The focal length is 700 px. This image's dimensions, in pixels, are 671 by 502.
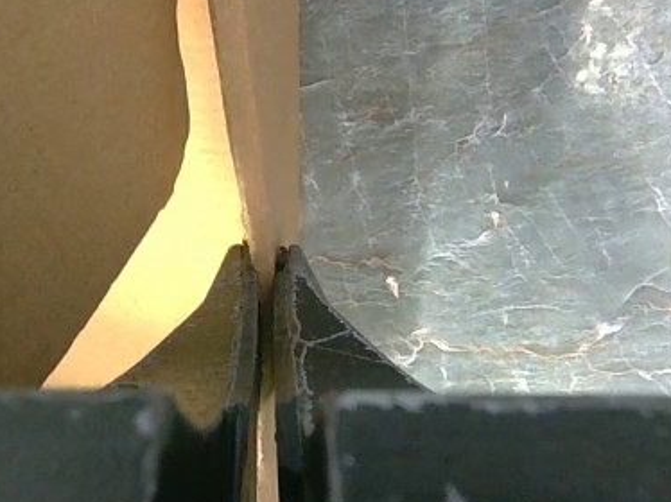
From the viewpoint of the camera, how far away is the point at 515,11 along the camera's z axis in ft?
0.497

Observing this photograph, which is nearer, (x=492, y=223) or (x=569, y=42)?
(x=569, y=42)

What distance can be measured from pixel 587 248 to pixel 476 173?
32mm

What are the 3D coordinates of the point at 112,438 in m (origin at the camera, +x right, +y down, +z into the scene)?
(-0.011, 0.009, 0.033)

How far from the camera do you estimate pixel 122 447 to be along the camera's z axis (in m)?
0.033

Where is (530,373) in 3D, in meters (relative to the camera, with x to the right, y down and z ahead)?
(0.051, 0.032, 0.193)

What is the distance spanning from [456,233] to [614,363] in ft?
0.169

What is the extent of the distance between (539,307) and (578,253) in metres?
0.018

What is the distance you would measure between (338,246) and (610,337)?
7.2 cm

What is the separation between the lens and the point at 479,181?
0.563ft

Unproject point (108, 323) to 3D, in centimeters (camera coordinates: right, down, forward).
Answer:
(-7.2, 2.3, 21.9)

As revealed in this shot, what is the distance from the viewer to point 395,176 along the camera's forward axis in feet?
0.578

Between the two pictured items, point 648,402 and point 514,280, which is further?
point 514,280

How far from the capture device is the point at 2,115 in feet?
0.291

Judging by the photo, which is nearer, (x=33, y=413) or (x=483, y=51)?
(x=33, y=413)

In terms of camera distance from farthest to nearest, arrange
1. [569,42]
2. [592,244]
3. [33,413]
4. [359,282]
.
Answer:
[359,282] → [592,244] → [569,42] → [33,413]

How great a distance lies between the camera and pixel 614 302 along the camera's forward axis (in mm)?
178

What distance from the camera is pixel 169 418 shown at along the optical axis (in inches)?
1.36

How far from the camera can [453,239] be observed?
0.180 m

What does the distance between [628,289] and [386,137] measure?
6.9 centimetres

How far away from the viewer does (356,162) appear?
0.580 ft

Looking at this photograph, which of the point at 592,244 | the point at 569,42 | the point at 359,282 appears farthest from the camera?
the point at 359,282

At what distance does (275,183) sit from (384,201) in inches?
1.82
